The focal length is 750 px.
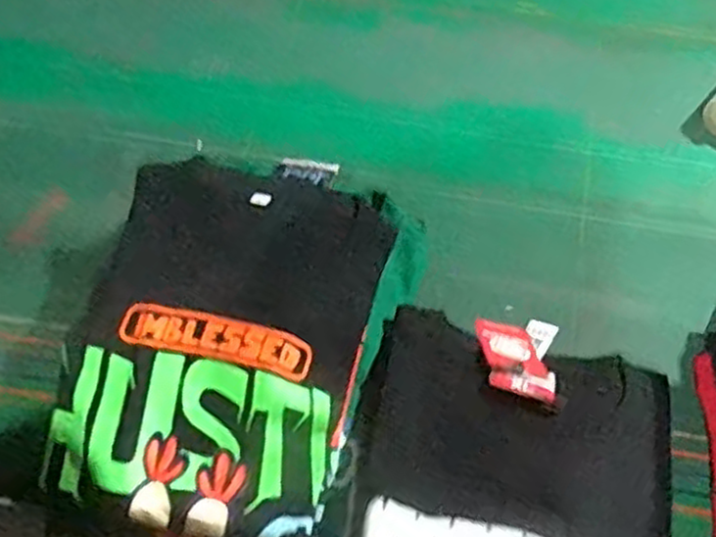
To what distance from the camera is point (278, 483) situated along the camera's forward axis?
516mm

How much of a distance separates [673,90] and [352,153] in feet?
1.170

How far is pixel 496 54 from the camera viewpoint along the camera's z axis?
83.6 centimetres

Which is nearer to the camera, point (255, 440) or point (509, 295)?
point (255, 440)

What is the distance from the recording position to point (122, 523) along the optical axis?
605 mm

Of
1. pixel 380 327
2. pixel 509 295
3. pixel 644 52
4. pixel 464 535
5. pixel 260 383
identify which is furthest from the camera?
pixel 644 52

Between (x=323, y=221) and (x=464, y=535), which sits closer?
(x=464, y=535)

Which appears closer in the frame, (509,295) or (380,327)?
(380,327)

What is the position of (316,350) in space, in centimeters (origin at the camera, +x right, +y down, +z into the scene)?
(-3.0, 6.1, 56.1)

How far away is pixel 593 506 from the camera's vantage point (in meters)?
0.522

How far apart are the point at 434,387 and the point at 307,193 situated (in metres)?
0.183

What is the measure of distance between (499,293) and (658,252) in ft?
0.557

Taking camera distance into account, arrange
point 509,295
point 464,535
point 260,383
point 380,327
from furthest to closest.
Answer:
1. point 509,295
2. point 380,327
3. point 260,383
4. point 464,535

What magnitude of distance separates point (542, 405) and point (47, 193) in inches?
19.66

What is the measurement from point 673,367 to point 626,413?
0.117m

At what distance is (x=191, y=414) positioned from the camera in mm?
528

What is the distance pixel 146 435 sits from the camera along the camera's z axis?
0.530m

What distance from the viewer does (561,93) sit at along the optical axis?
0.812 m

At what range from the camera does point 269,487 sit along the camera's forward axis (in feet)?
1.681

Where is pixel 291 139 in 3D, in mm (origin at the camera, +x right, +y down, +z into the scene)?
(-66, -130, 759)

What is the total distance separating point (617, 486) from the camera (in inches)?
21.00

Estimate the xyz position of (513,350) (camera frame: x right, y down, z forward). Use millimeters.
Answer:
(127, 67, 601)

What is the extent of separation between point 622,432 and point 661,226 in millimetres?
261
